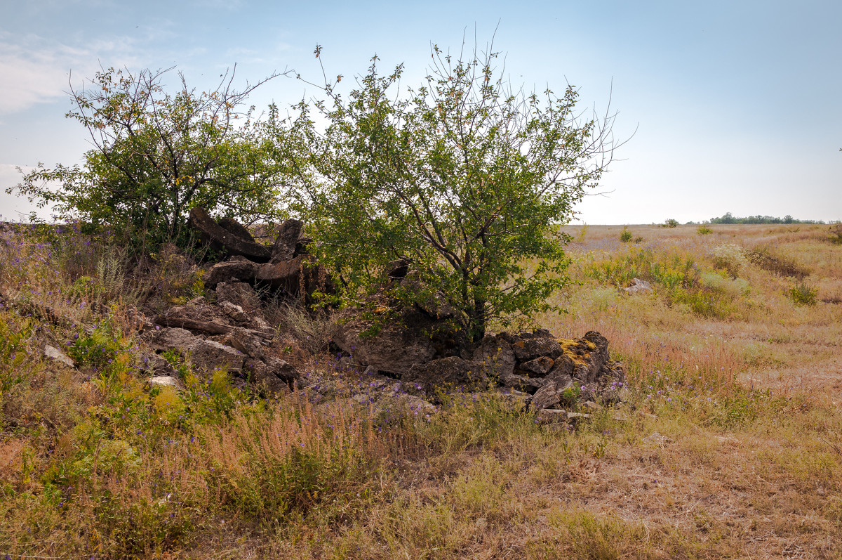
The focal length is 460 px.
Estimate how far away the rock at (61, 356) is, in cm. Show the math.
Opposite edges: (44, 348), (74, 366)
Physical size ≈ 36.6 cm
Size in pixels = sqrt((74 - 44)^2 + (366 - 348)^2) = 35 px
Distance = focal length * physical size / size in pixels = 460 * 36.6 / 35 = 481.0 cm
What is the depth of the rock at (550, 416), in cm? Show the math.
Opposite edges: (537, 416), (567, 416)
Physical size ≈ 32.9 cm
Size in pixels = 567 - 537 = 30 px
Distance = focal length * physical size / size in pixels = 460 * 32.9 / 30 = 504.5 cm
